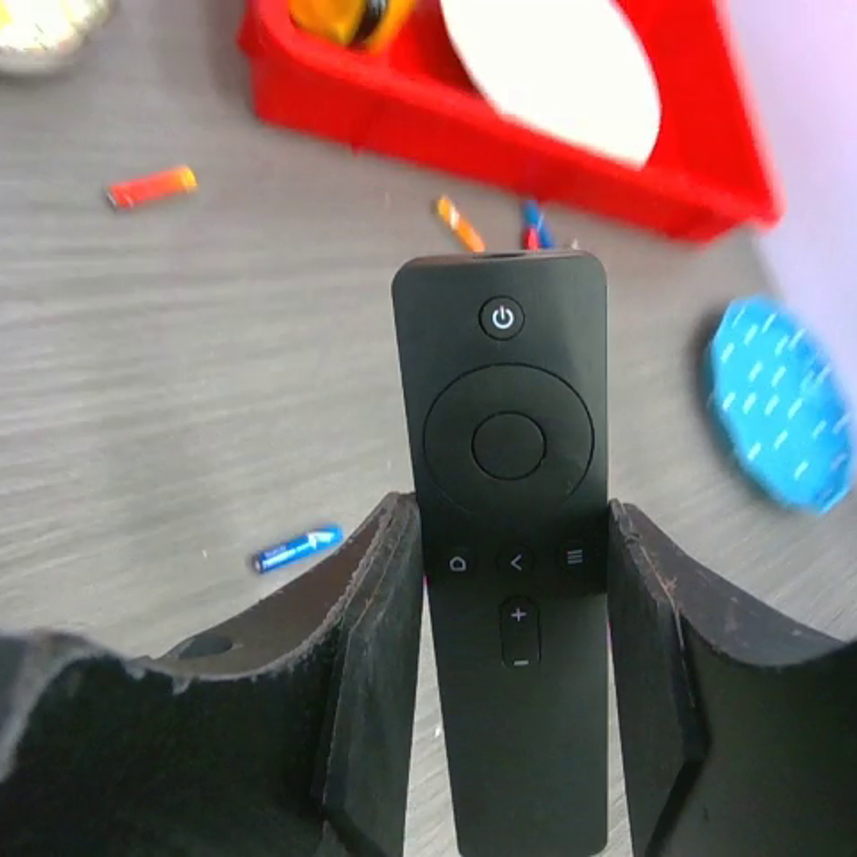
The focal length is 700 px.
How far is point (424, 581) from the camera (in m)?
0.14
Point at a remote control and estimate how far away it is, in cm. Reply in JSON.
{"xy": [500, 334], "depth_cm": 12.4}
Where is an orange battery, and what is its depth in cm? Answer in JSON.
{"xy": [179, 179], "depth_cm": 36.0}
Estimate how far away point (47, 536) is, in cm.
28.5
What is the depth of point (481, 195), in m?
0.50
